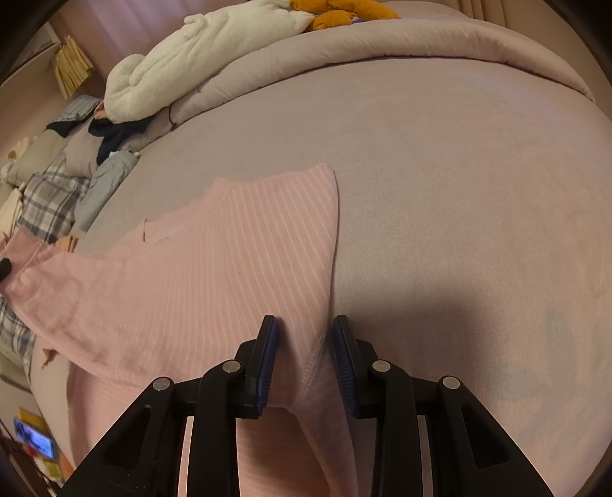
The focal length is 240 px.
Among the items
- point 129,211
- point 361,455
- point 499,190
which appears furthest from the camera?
point 129,211

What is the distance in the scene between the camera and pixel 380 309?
4.46 inches

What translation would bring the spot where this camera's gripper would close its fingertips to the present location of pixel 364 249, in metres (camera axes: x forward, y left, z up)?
(0.003, -0.032, 0.044)

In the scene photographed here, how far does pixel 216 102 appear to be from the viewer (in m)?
0.40

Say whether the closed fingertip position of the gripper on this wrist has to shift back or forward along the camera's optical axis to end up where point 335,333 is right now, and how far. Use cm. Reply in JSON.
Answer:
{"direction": "back", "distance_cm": 2.8}

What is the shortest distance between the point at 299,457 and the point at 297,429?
0.01 m

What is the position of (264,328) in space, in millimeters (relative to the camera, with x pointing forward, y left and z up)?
(102, 18, -29)

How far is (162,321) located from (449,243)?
19.8 cm

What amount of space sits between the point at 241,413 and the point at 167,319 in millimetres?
118

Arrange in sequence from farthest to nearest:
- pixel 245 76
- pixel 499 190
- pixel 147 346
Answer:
pixel 245 76, pixel 147 346, pixel 499 190

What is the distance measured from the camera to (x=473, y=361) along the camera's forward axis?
0.08 meters

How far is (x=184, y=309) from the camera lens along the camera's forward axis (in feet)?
0.48

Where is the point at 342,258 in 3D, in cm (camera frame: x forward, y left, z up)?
(13.4, -2.1, 0.3)

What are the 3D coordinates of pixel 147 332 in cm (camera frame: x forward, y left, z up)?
(14.7, 12.2, -5.4)

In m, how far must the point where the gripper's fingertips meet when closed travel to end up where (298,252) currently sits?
0.04

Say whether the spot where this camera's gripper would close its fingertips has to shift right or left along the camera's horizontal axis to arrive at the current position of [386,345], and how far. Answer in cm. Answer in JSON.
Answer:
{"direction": "right", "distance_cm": 3.7}

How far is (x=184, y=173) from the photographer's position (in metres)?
0.27

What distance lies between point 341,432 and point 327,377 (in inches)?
1.10

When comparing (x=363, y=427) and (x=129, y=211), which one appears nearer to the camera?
(x=363, y=427)

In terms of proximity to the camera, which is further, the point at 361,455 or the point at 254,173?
the point at 254,173

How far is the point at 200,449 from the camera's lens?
40mm

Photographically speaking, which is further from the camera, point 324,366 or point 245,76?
point 245,76

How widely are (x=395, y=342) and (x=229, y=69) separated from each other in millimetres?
545

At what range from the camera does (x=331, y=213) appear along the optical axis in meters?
0.15

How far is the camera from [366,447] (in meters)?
0.08

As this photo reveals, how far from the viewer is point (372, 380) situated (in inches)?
2.77

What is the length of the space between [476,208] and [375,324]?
99 mm
